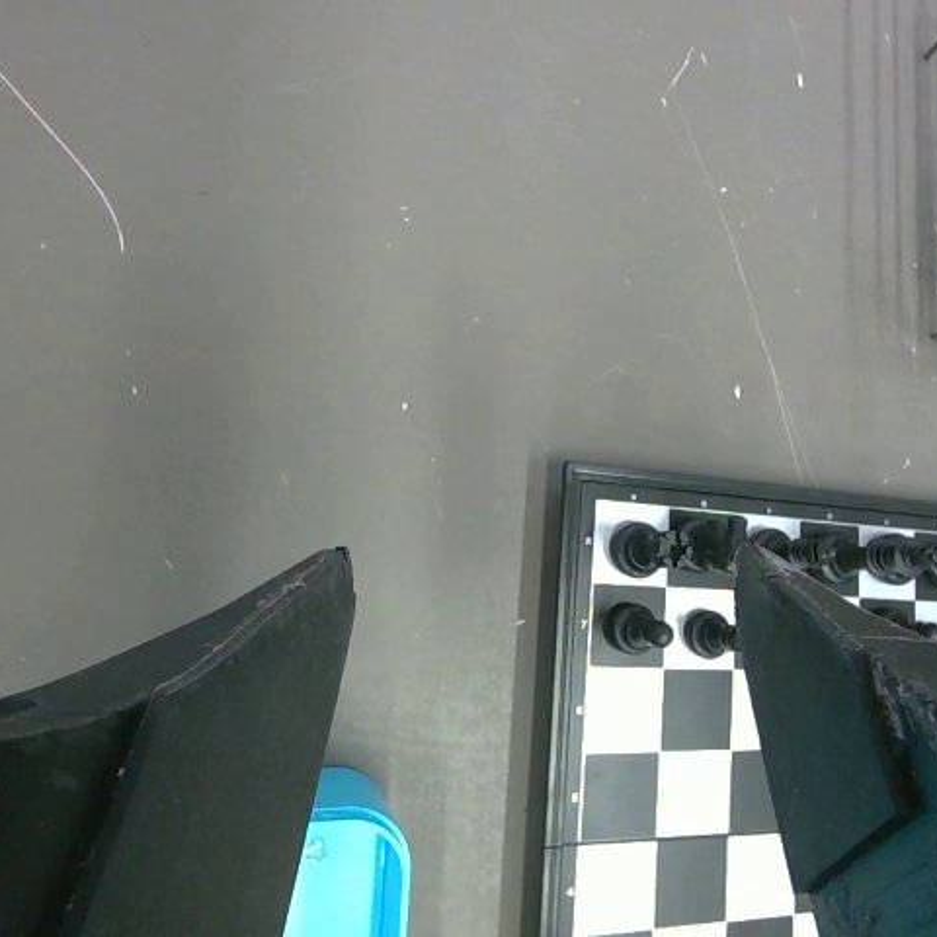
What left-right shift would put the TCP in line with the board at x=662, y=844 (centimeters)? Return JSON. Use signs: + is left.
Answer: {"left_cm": -5.3}
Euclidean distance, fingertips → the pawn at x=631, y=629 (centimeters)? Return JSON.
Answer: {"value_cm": 17.9}
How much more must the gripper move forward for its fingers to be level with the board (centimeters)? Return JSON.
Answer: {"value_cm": 0.5}
